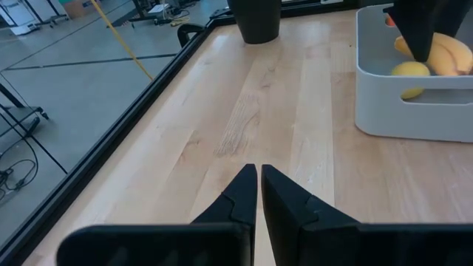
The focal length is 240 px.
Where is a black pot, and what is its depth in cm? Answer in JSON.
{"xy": [256, 13], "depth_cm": 47.6}
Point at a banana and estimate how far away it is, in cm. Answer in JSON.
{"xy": [451, 56], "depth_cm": 26.7}
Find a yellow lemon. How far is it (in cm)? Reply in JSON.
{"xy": [409, 69], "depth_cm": 28.4}
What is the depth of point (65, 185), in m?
0.302
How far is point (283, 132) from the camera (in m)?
0.309
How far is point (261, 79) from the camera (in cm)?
41.3
